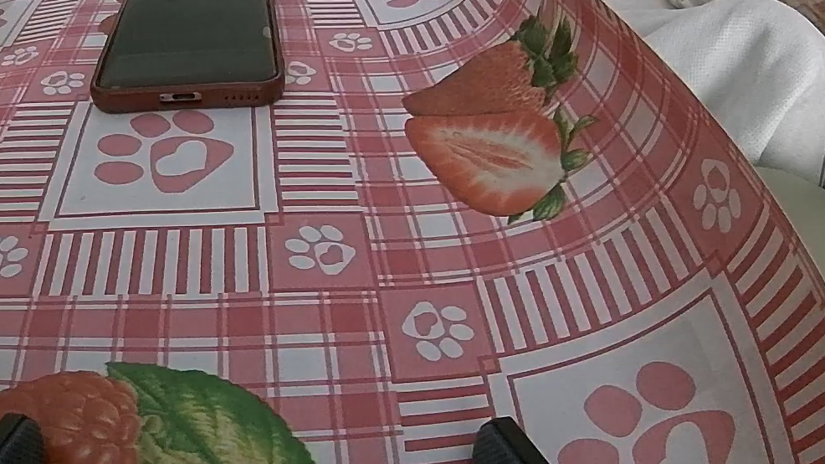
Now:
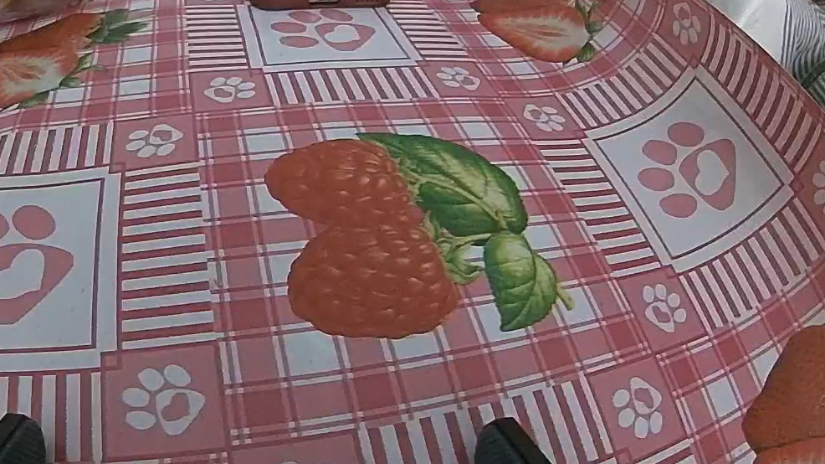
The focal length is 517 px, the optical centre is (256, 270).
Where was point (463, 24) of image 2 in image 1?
[378, 137]
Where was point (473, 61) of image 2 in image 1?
[362, 212]
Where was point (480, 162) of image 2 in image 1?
[274, 434]
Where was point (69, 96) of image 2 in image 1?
out of view
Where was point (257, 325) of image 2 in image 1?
out of view
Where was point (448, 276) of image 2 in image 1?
out of view
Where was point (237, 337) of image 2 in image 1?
out of view
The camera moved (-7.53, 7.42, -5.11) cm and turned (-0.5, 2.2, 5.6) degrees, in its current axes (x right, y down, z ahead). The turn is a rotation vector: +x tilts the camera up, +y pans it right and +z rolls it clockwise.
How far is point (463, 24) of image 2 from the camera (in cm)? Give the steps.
Same point in image 1: (378, 137)
Lens distortion: too large to triangulate
Depth by eye ≈ 23.0 cm
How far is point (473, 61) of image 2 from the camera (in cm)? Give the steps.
Same point in image 1: (362, 212)
Lens distortion: too large to triangulate
Depth by eye ≈ 21.0 cm
